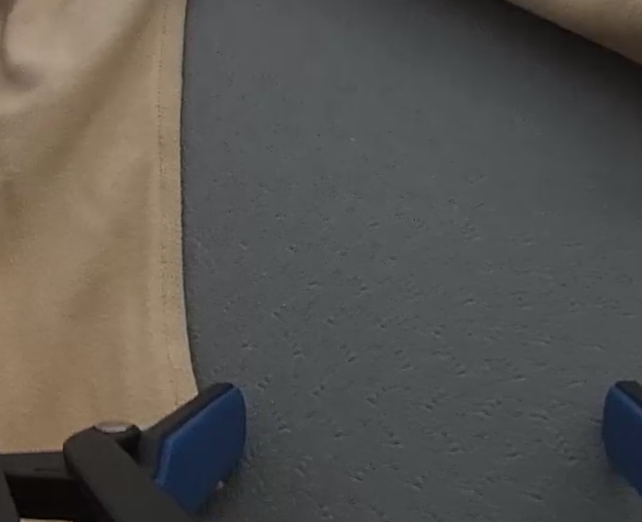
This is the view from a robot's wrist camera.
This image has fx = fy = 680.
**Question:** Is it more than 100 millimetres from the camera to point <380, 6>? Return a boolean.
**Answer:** true

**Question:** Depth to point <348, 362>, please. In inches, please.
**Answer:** around 6.6 inches

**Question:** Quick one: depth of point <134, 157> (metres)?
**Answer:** around 0.201 metres

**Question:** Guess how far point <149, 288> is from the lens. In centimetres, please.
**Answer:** around 17.9 centimetres

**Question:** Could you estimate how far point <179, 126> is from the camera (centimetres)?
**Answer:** around 20.9 centimetres

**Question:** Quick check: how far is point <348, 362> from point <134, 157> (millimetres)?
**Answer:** around 91 millimetres

